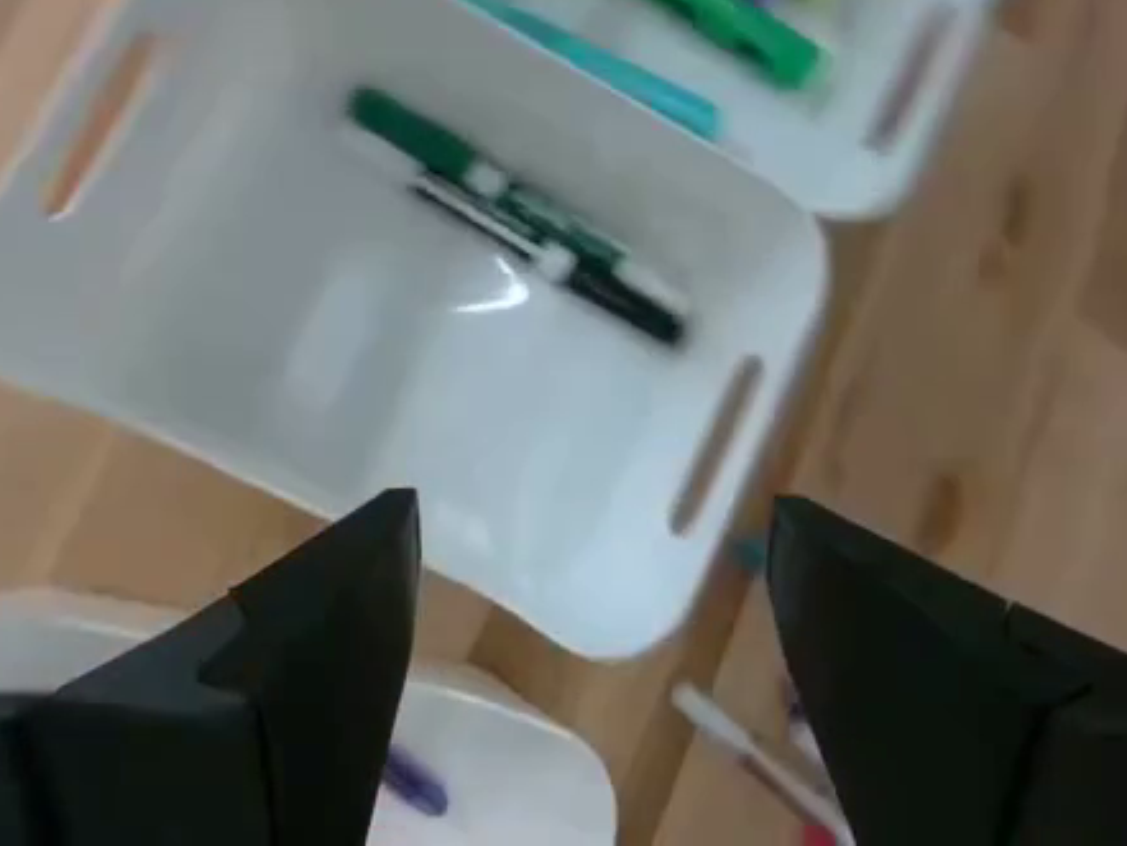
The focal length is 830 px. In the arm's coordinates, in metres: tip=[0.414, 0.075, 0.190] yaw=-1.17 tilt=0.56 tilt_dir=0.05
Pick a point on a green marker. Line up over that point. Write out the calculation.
Green marker: at (517, 215)
Going straight down, the gripper lands at: (460, 537)
Offset right in the picture ≈ 0.017 m
Offset up in the picture ≈ 0.108 m
Picture right, in the arm's axes = (cos(yaw), sin(yaw)) = (cos(-1.17), sin(-1.17)) = (0.390, -0.921)
Picture up, in the arm's axes = (-sin(yaw), cos(yaw)) = (0.921, 0.390)
Move = offset right × picture right + offset up × picture up = 0.017 × (0.390, -0.921) + 0.108 × (0.921, 0.390) = (0.106, 0.026) m
New position = tip + move = (0.414, 0.075) + (0.106, 0.026) = (0.520, 0.101) m
Length of the move = √(0.106² + 0.026²) = 0.109 m
Lined up before the move (within 0.02 m)? 0.109 ≥ 0.02, so no
